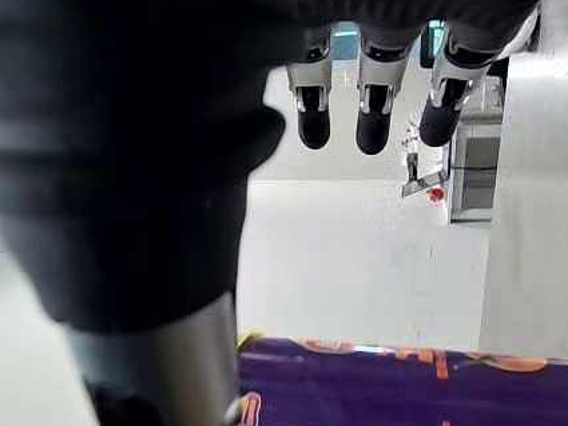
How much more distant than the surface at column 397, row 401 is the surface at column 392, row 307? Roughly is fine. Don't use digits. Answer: One hundred four centimetres.
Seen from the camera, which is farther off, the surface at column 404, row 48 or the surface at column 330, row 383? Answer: The surface at column 330, row 383.
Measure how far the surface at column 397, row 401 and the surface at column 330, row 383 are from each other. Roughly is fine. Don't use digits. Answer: Three centimetres.
